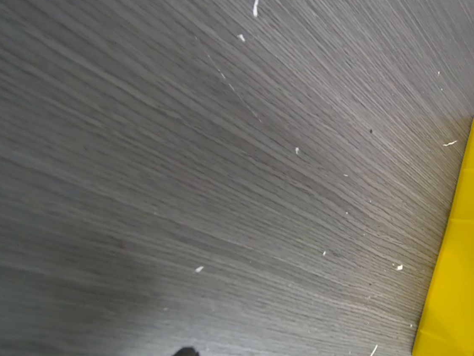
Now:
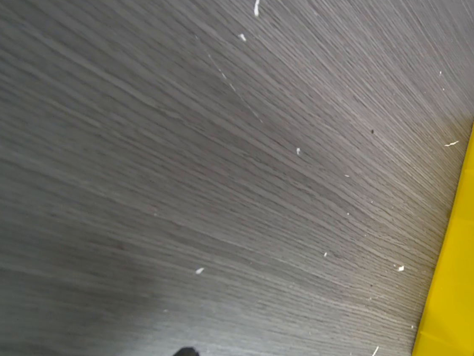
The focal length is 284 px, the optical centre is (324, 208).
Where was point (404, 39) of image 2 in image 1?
[402, 39]
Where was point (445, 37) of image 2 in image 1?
[443, 38]
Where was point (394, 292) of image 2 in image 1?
[393, 291]
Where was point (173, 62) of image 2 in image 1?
[173, 62]
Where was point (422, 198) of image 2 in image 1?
[420, 197]
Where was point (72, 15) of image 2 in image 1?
[73, 15]
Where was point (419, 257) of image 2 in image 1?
[418, 256]
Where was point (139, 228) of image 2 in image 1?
[139, 227]
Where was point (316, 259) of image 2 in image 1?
[315, 258]
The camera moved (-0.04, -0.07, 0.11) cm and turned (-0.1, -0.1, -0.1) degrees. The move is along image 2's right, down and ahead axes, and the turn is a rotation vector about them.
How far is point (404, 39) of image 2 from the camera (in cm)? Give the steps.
In image 1: (402, 39)
Lens distortion: small, but non-square pixels can throw off triangulation
Estimated depth ≈ 20.9 cm
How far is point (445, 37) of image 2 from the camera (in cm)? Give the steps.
In image 1: (443, 38)
Lens distortion: small, but non-square pixels can throw off triangulation
Estimated depth ≈ 24.4 cm
